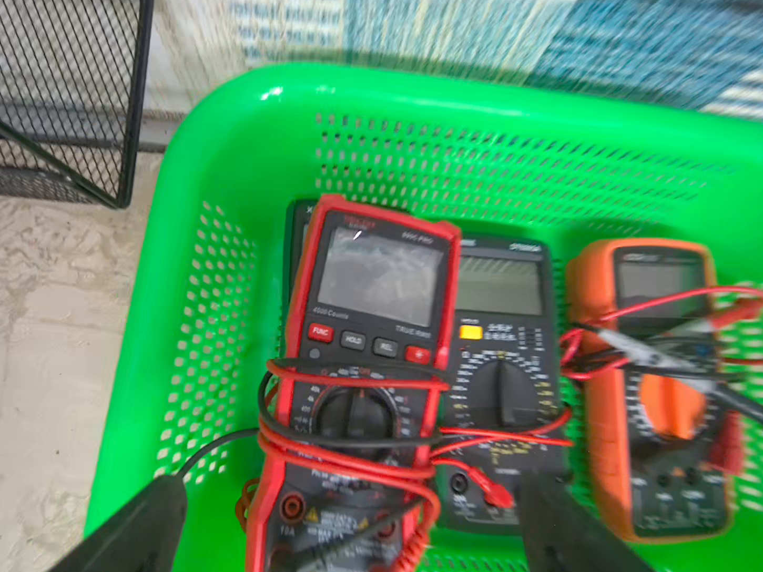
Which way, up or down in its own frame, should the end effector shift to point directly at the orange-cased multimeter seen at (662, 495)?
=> Down.
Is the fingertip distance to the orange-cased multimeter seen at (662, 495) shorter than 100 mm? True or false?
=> False.
